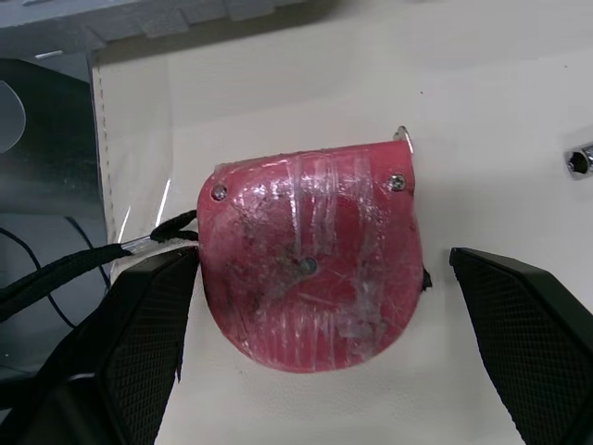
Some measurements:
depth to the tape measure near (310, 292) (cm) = 9
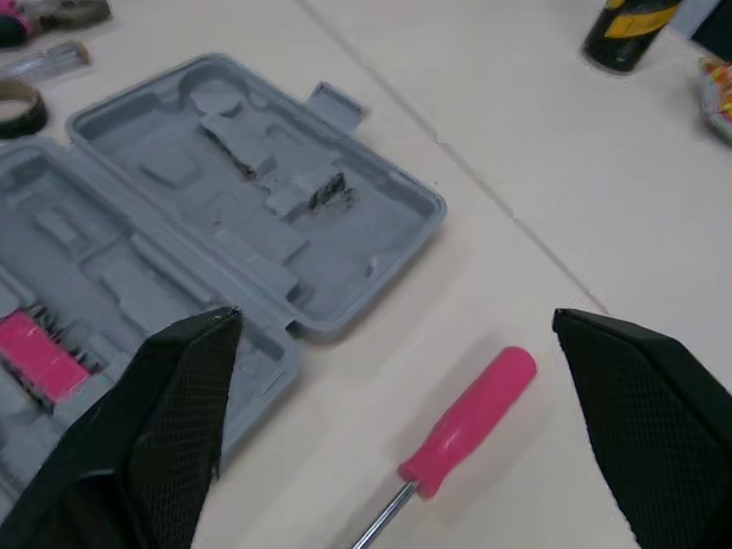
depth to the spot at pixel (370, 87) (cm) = 35
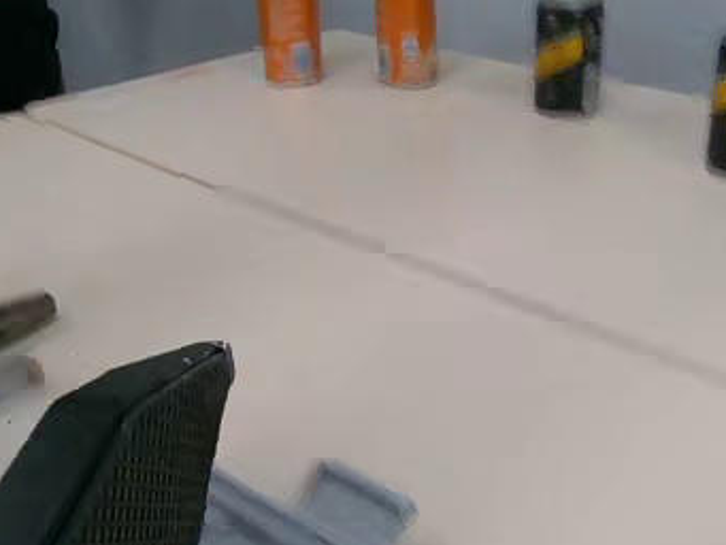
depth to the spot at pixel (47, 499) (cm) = 7
